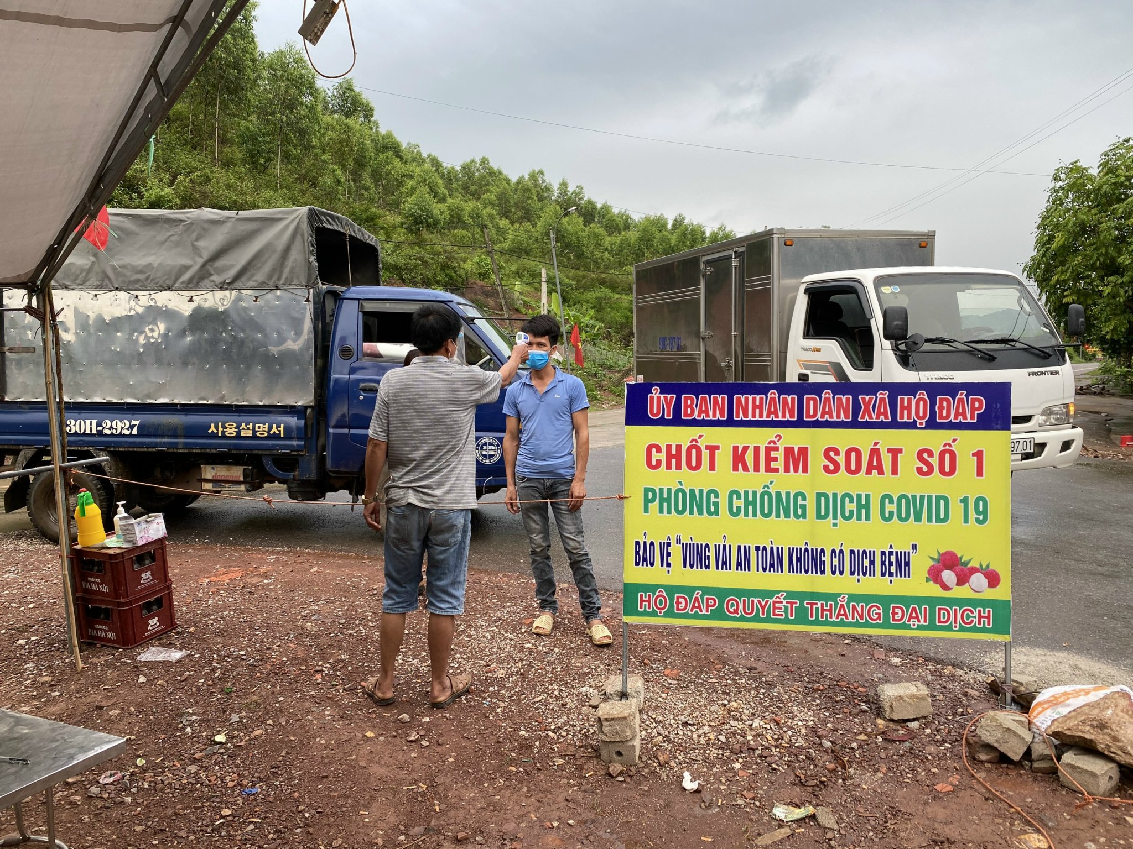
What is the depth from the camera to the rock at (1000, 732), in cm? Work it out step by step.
Edges: (982, 716), (1029, 745)
Physical span across the line of sight ~ 22.2 cm
Span in pixels = sqrt((1029 - 982)**2 + (745 - 716)**2) = 55 px
Focal length ~ 760 px
Depth = focal length * physical span / span in pixels = 760 * 22.2 / 55 = 306.8 cm
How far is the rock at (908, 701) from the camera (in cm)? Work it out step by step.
Edges: (878, 701), (931, 701)
Physical span across the line of sight ~ 23.9 cm
Span in pixels = 931 - 878 = 53 px
Depth = focal length * physical span / span in pixels = 760 * 23.9 / 53 = 342.7 cm
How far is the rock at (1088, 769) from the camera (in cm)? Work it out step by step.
Edges: (1059, 762), (1119, 783)
Physical span across the line of sight ~ 23.8 cm
Span in pixels = sqrt((1119 - 1059)**2 + (783 - 762)**2) = 64 px
Depth = focal length * physical span / span in pixels = 760 * 23.8 / 64 = 282.6 cm
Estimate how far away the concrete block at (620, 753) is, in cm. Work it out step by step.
Edges: (599, 751), (639, 751)
Physical span across the line of sight ~ 16.5 cm
Span in pixels = 639 - 599 = 40 px
Depth = focal length * physical span / span in pixels = 760 * 16.5 / 40 = 313.5 cm
